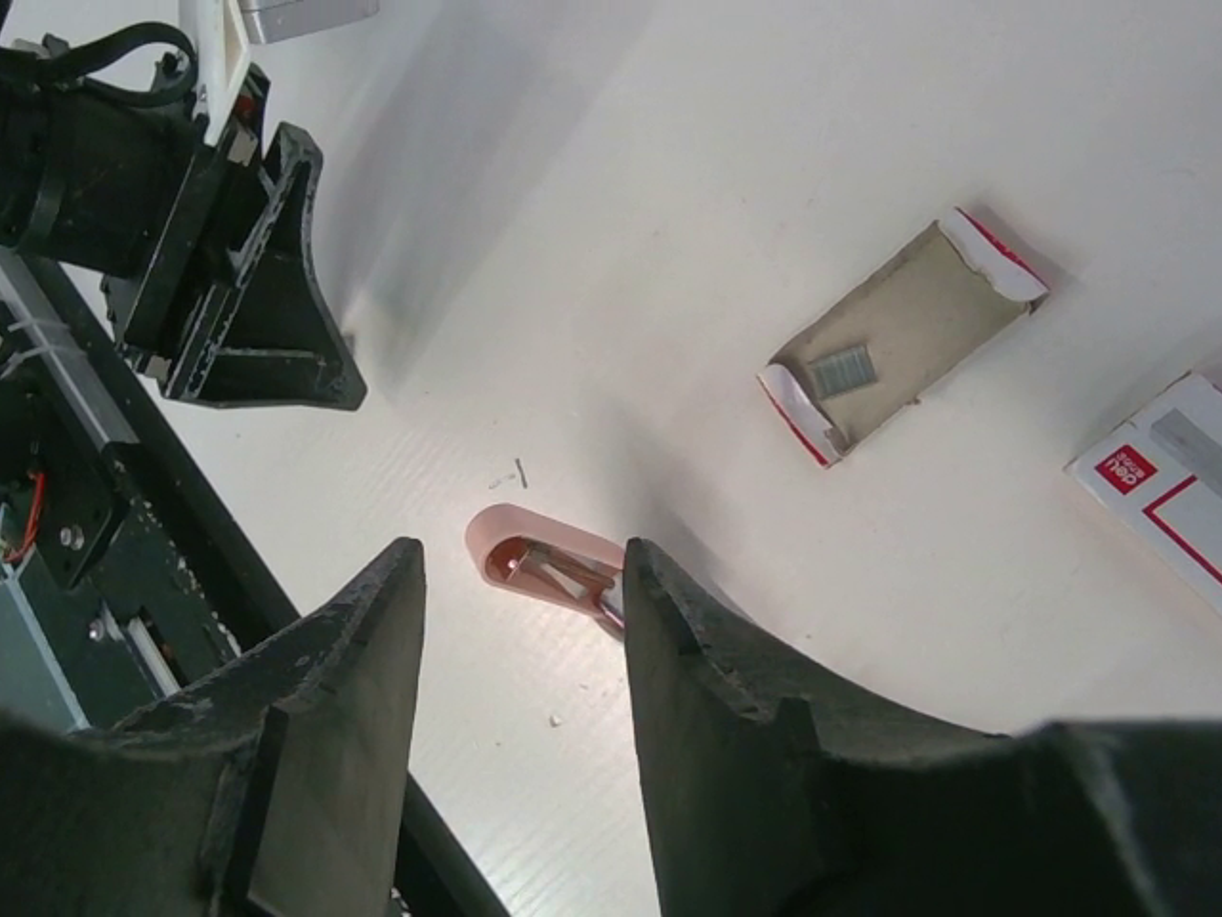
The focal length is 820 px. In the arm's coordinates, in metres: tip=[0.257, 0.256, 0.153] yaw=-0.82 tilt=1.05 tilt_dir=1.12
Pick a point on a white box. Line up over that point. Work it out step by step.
White box: pixel (1190, 472)
Spot straight below the gripper: (757, 529)
Gap right in the picture ~ 0.114 m
Gap up in the picture ~ 0.017 m
Picture right, in the arm's axes = (cos(yaw), sin(yaw)) = (cos(-0.82), sin(-0.82)) = (0.682, -0.731)
Picture up, in the arm's axes = (-sin(yaw), cos(yaw)) = (0.731, 0.682)
Move = gap right * picture right + gap up * picture up = 0.114 * (0.682, -0.731) + 0.017 * (0.731, 0.682) = (0.090, -0.072) m
Goal = tip + move = (0.257, 0.256) + (0.090, -0.072) = (0.347, 0.184) m
Distance to move = sqrt(0.090**2 + (-0.072)**2) = 0.115 m
Lined up to begin with (within 0.02 m)? 0.115 >= 0.02, so no
